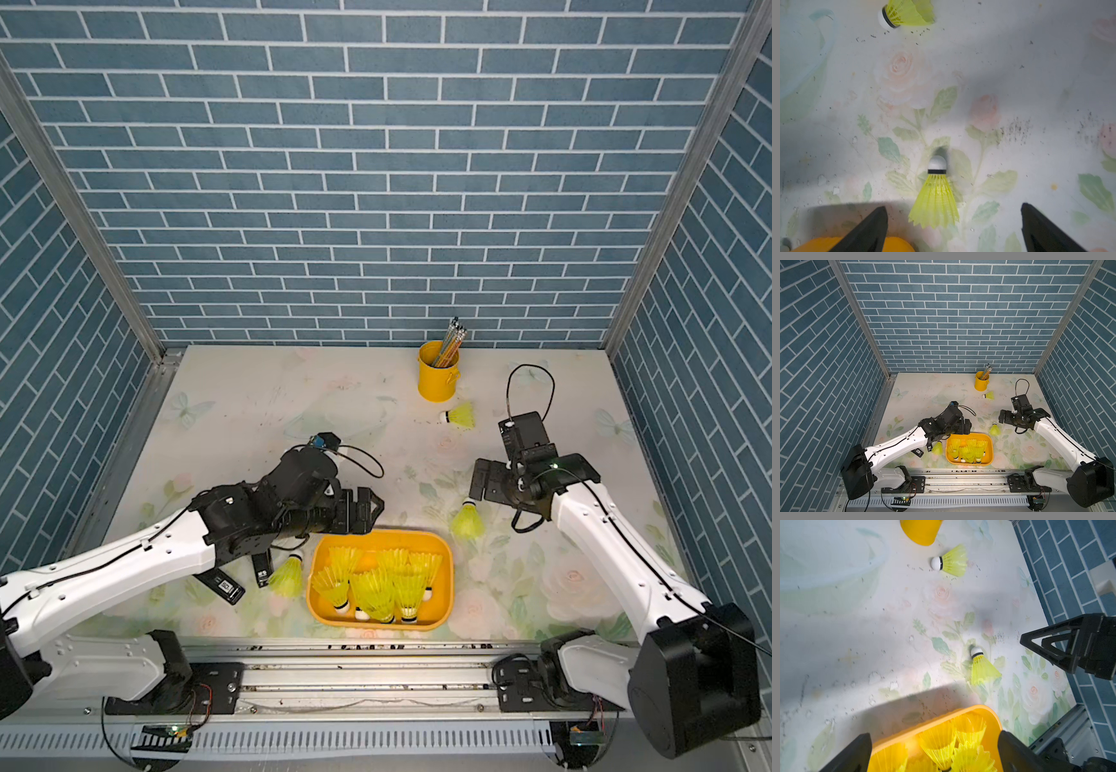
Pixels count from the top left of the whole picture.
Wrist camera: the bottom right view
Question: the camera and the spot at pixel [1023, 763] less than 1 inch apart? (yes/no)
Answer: no

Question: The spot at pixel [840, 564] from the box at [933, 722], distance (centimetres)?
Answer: 29.4

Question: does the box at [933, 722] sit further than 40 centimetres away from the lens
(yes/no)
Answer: no

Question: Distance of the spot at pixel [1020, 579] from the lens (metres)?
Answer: 0.545

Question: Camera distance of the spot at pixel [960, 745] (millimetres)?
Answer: 219

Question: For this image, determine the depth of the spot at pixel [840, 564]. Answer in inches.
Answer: 9.4

